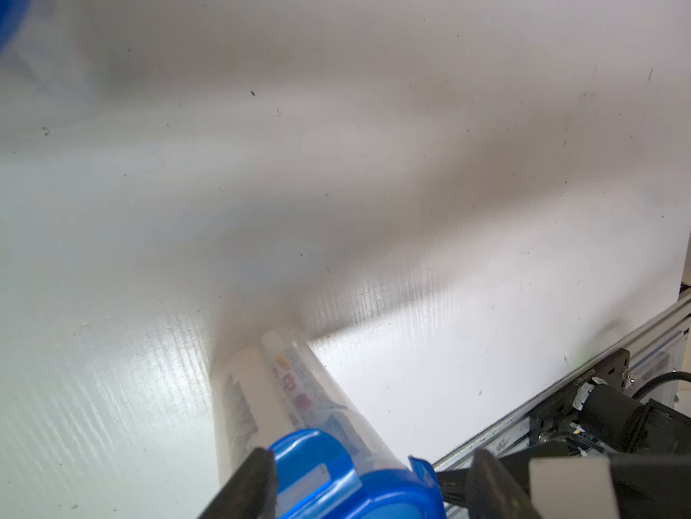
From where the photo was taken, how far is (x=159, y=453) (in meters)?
0.22

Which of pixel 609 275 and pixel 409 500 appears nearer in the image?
pixel 409 500

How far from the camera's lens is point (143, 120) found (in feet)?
0.60

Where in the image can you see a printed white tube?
[299, 385]

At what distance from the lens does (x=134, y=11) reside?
17.3cm

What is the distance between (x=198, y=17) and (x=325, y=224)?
12.0 centimetres

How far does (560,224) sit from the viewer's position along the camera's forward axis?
1.112 ft

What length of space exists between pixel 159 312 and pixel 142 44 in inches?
5.03

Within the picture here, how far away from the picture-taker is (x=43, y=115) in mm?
168

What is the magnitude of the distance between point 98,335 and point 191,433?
0.08 m

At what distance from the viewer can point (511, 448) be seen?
39.0 centimetres

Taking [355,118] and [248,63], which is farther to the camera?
[355,118]

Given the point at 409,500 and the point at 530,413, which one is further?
the point at 530,413

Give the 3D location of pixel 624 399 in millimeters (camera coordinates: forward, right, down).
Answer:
(382, 332, 156)

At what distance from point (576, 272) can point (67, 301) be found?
437 mm

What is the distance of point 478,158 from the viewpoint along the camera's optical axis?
0.904 ft

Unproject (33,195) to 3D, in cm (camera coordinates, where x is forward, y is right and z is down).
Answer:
(17.3, -14.3, -2.7)

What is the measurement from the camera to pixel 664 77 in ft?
1.18
